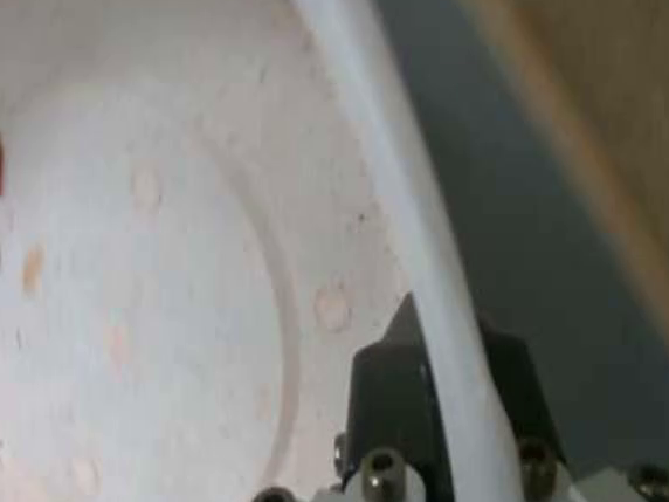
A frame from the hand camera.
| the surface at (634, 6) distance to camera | 746 mm. |
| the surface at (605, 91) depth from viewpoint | 766 mm. |
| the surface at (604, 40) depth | 763 mm. |
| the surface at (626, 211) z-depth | 761 mm. |
